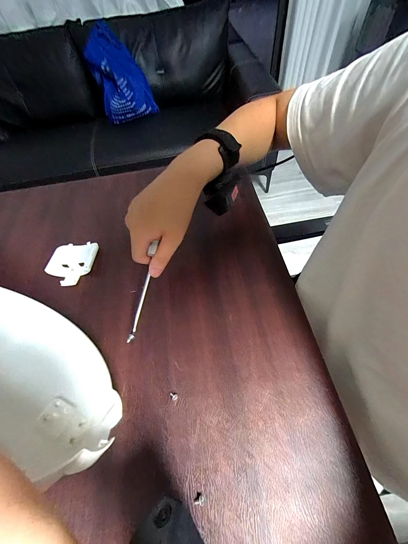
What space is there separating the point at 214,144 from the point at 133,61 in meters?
1.368

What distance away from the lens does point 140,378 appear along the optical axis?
0.909ft

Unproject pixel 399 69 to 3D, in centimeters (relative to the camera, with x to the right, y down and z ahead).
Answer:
(16.9, -17.6, 19.7)

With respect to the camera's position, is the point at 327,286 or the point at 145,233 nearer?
the point at 145,233

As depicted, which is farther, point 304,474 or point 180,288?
point 180,288

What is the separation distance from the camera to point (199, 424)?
0.810 ft

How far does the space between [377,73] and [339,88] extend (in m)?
0.040

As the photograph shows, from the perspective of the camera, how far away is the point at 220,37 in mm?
1255

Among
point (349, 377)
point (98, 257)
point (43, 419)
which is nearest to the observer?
point (43, 419)

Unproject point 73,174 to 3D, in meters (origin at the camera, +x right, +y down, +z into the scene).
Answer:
(-0.694, -0.516, 1.207)

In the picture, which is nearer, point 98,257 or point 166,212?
point 166,212

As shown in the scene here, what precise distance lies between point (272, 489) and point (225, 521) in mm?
51

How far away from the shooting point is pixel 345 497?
20.9cm

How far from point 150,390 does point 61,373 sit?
0.323 feet

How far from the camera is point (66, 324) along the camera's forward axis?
0.903 ft

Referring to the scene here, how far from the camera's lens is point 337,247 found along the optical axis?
265 millimetres

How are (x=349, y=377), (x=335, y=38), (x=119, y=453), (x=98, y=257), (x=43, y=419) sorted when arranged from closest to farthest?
(x=43, y=419) < (x=119, y=453) < (x=349, y=377) < (x=98, y=257) < (x=335, y=38)

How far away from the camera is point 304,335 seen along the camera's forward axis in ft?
0.954

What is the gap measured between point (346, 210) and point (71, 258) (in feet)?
1.318

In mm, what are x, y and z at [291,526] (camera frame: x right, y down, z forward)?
(78, 227, 202)

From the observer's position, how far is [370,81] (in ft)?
0.727

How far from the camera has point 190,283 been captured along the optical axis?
34.1 cm

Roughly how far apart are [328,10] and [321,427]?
211.5cm
